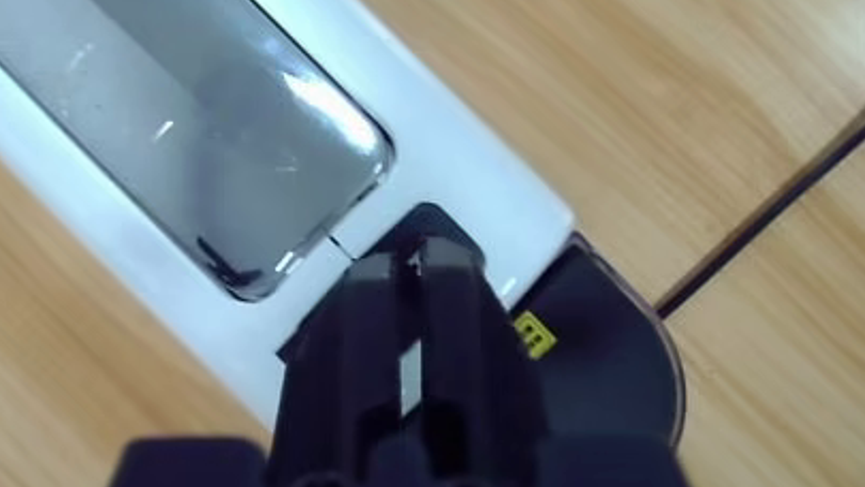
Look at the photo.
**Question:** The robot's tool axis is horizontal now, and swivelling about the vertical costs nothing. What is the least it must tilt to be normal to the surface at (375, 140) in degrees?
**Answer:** 75

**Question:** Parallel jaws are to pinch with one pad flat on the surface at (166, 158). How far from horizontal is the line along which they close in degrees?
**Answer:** 76

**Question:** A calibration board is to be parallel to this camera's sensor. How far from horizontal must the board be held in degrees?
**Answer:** 5

